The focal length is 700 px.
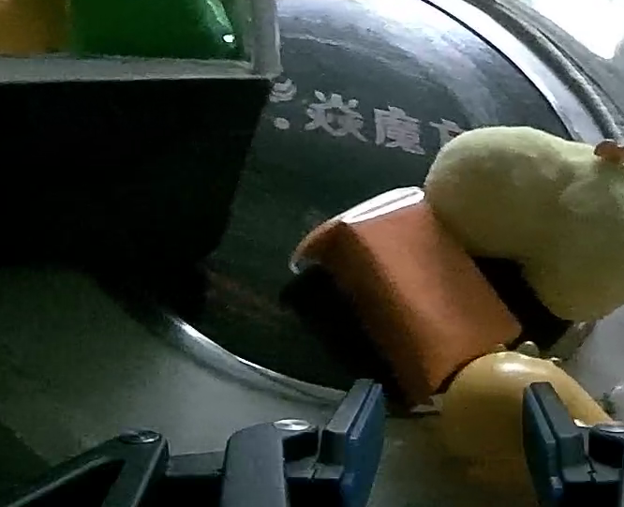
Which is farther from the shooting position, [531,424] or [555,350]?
[555,350]

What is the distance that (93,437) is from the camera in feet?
0.538

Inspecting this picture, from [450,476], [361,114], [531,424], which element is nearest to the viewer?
[531,424]

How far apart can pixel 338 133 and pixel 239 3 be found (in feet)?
0.324

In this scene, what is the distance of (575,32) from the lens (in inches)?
14.69

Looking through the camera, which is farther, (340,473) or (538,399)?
(538,399)

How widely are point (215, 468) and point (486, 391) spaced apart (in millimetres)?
79

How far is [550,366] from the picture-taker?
161 millimetres

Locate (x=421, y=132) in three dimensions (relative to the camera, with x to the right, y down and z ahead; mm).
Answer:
(44, -49, 278)

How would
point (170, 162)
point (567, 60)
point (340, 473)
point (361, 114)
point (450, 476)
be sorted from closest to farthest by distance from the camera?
point (340, 473) < point (170, 162) < point (450, 476) < point (361, 114) < point (567, 60)

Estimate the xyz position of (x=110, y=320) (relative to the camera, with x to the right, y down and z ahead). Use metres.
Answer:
(-0.056, 0.018, 0.185)

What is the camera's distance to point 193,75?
144mm

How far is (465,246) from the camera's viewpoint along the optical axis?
8.74 inches

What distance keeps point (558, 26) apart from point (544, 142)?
0.625 ft

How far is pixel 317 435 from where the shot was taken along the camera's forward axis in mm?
115

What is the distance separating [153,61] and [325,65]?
150 mm

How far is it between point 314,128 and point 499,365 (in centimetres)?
13.0

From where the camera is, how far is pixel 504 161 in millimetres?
215

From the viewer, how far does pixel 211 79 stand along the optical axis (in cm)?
14.6

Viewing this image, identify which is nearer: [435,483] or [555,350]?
[435,483]

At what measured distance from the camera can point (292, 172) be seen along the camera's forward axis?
24.3cm

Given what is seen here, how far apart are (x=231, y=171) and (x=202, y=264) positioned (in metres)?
0.044

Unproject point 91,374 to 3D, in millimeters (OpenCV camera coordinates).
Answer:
(-58, 31, 174)
